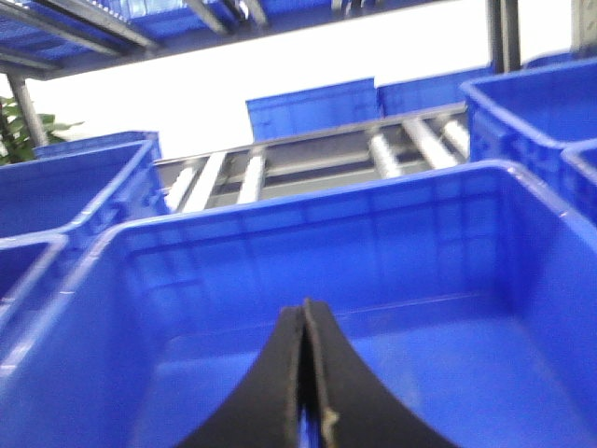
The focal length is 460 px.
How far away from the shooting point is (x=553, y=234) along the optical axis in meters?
0.375

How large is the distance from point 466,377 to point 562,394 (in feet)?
0.259

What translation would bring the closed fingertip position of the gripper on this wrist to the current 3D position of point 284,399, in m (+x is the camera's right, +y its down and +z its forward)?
(-0.005, -0.002, -0.043)

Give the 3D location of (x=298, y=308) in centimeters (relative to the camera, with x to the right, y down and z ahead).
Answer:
(0.1, 2.3, 11.1)

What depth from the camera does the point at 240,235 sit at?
1.624 ft

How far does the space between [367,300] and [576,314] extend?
222 mm

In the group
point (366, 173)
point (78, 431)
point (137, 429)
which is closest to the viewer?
point (78, 431)

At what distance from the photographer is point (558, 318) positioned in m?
0.392

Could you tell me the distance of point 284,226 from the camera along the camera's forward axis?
1.606ft

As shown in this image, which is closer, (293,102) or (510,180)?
(510,180)

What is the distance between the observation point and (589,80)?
75.1cm

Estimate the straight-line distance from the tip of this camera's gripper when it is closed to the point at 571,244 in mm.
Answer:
311

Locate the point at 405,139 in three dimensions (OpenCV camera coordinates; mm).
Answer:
(274, -184, 1148)

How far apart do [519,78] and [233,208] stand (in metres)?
0.547

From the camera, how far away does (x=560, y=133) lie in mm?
779

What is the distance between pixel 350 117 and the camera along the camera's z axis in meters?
1.534

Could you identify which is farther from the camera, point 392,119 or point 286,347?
point 392,119

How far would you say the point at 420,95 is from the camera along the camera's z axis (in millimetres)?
1852

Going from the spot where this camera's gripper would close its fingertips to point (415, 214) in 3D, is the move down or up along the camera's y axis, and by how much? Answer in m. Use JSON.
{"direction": "up", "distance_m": 0.031}

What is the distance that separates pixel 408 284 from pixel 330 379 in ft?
1.527

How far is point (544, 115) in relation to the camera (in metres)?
0.770

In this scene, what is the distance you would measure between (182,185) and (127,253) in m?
0.590

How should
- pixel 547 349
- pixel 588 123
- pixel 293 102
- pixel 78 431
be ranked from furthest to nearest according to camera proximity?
pixel 293 102, pixel 588 123, pixel 547 349, pixel 78 431

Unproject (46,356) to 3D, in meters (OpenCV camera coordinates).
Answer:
(-0.189, 0.108, 0.351)

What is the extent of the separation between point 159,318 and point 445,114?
872 mm

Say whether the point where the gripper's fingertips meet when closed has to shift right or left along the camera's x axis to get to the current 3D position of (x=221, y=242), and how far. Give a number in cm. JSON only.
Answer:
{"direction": "left", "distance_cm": 8.4}

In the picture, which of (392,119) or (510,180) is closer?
(510,180)
